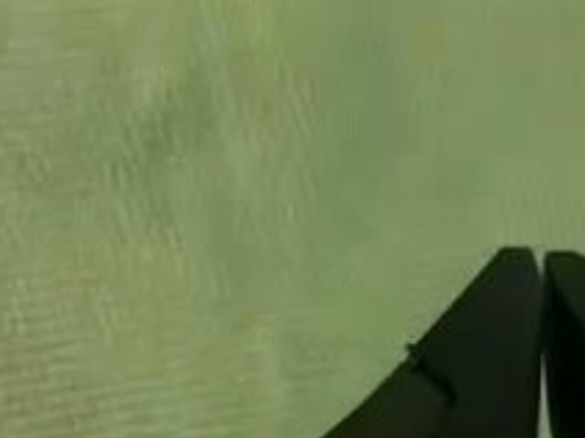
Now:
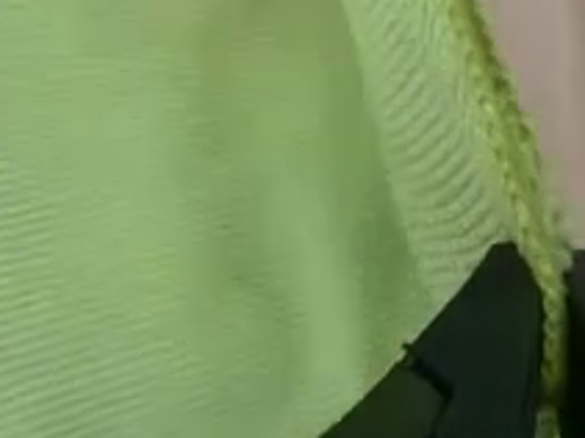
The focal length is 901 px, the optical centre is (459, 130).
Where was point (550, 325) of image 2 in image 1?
on the gripper
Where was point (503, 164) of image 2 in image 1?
moved
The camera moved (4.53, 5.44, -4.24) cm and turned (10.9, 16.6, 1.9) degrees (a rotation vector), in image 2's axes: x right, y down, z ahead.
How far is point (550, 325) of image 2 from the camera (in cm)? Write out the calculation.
In image 1: it moves with the camera, so can't triangulate
Depth ≈ 9.0 cm
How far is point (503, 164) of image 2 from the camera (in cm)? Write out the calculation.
In image 1: it moved, so can't triangulate
Depth ≈ 10.5 cm
